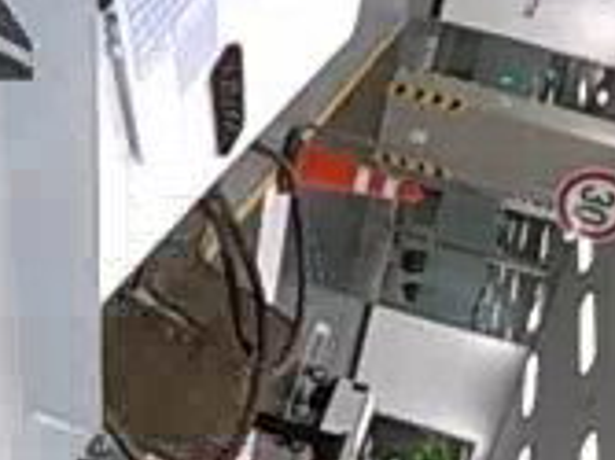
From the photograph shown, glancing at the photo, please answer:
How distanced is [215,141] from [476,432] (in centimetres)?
1084.5

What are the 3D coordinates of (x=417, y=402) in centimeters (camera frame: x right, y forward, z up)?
(163.6, 1148.9, -254.8)

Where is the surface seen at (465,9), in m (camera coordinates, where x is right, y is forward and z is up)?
(2.089, 10.471, 2.883)

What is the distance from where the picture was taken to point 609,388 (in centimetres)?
668.9

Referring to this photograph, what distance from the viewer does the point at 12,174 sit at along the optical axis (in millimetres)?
383

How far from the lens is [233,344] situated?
1.84m

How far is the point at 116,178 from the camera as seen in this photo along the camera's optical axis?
0.84 m

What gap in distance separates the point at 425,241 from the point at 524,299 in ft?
5.60

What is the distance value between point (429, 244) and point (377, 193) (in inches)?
287.16

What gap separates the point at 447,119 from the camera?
8.06 meters

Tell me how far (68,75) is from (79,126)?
2.3 cm

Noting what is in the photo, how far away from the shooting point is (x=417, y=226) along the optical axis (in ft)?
39.04

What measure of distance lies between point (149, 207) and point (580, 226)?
4098 mm

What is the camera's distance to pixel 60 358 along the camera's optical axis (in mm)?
435

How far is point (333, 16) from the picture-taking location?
165.0 cm

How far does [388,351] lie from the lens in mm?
11703

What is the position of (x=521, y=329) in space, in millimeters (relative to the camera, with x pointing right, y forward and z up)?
(3111, 11290, -1445)
